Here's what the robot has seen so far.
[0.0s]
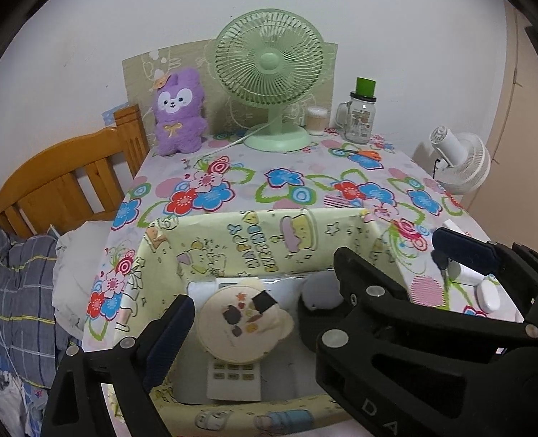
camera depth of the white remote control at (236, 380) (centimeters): 13.7
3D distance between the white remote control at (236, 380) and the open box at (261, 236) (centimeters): 12.3
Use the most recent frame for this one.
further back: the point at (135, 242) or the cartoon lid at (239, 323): point at (135, 242)
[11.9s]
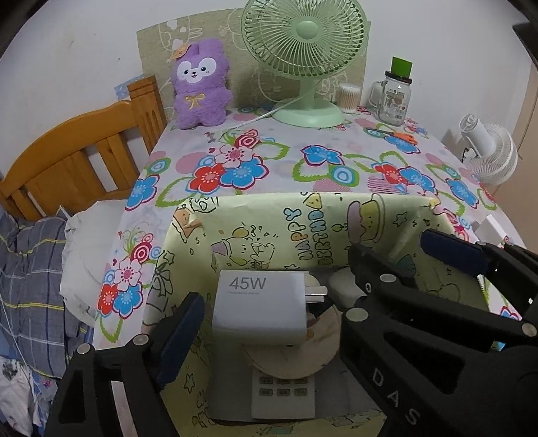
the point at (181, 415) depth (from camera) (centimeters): 7.4
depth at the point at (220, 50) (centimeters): 38.3
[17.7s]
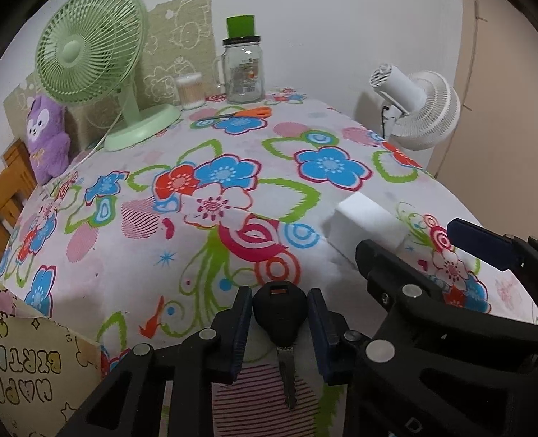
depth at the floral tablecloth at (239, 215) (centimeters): 17.8
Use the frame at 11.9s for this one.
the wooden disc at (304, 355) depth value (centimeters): 12.2
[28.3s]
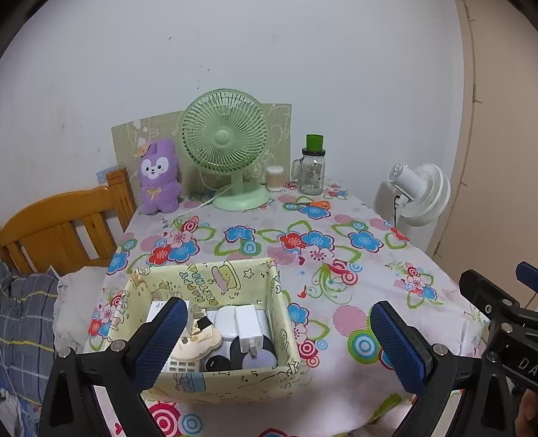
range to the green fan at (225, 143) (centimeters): 46.7
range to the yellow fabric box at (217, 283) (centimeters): 27.6
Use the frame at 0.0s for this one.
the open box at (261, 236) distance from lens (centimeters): 18.9
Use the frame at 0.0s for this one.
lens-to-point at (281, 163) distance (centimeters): 44.6
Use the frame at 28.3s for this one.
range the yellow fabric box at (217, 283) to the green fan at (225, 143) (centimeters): 31.8
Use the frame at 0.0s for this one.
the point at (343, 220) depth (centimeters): 18.6
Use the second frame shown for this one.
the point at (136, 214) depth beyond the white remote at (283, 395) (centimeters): 16.3
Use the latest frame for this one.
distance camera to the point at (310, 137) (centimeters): 60.7
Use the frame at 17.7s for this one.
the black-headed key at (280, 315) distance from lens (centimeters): 10.9
